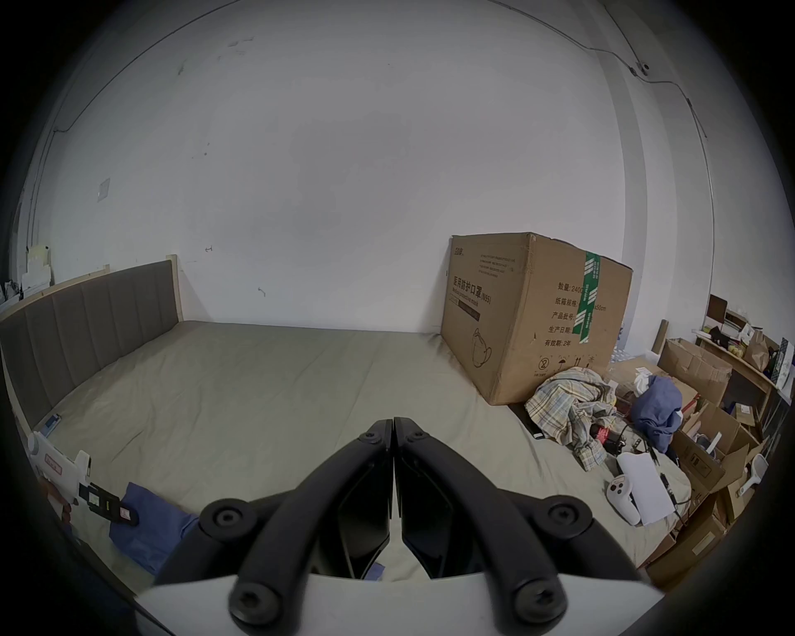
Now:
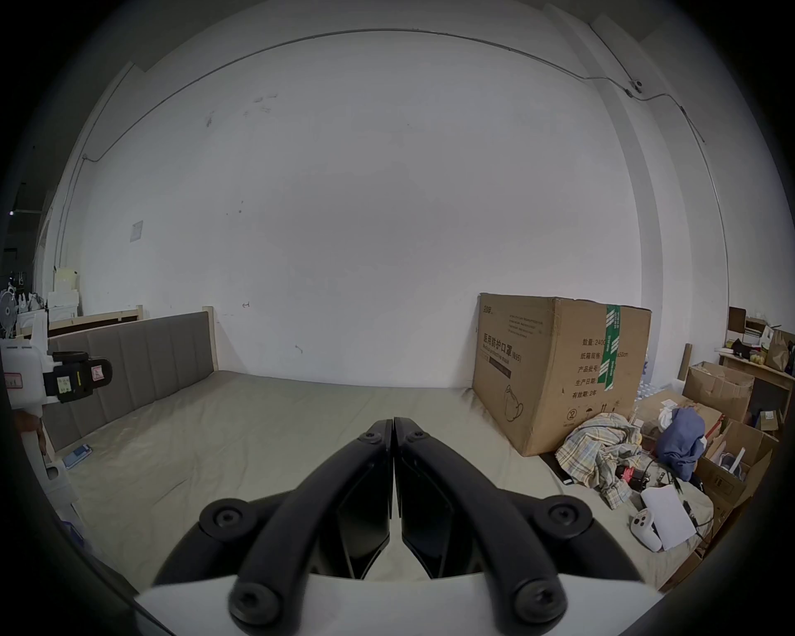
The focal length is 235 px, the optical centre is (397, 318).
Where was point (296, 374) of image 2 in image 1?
[260, 319]
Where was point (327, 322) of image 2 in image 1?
[290, 262]
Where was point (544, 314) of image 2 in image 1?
[517, 251]
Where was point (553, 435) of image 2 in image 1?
[523, 384]
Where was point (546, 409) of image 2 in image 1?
[516, 354]
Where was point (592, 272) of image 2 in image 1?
[572, 229]
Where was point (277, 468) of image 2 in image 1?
[229, 412]
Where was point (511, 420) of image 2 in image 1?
[479, 365]
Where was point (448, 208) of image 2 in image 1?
[423, 147]
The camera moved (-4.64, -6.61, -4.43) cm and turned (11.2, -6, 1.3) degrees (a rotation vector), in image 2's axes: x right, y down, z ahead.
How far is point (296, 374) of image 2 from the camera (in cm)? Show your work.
In image 1: (260, 319)
Lens distortion: too large to triangulate
Depth ≈ 118.4 cm
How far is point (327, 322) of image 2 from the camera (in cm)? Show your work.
In image 1: (290, 262)
Lens distortion: too large to triangulate
Depth ≈ 115.5 cm
